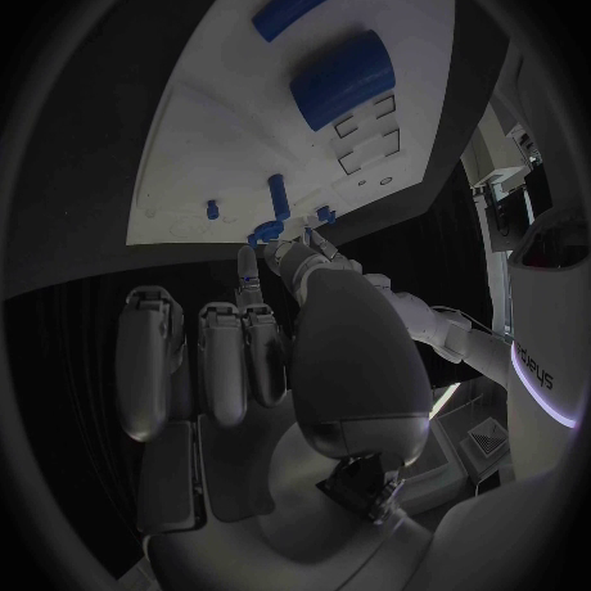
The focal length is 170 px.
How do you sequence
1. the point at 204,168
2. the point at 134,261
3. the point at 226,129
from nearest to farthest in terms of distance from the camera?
the point at 226,129, the point at 204,168, the point at 134,261

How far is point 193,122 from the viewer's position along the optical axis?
0.254ft

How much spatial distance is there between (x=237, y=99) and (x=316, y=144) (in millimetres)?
94

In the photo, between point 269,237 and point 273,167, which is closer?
point 273,167

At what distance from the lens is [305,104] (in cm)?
7.9

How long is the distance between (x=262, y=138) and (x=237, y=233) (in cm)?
20.6

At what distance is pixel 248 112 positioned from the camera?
9.6cm

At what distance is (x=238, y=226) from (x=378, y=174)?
0.238 m

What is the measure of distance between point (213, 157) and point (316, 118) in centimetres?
8.3

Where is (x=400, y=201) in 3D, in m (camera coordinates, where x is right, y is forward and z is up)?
(0.279, 0.387, 0.198)

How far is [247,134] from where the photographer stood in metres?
0.105

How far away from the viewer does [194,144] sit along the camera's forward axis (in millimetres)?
92

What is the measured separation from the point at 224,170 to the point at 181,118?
0.059m

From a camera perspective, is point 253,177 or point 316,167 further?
point 316,167

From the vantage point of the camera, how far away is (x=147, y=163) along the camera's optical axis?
0.274ft

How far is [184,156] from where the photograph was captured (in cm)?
9.6

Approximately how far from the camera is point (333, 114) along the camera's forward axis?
0.084 meters

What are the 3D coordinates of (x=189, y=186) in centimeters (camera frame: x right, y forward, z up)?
(-9.7, 12.9, 8.0)

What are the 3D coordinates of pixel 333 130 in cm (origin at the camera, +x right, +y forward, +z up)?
(3.8, 13.7, 12.7)

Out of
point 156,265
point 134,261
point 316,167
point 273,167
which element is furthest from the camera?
point 156,265

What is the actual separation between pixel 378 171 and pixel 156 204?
283 millimetres

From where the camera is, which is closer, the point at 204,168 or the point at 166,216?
the point at 204,168

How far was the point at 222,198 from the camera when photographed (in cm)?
17.0
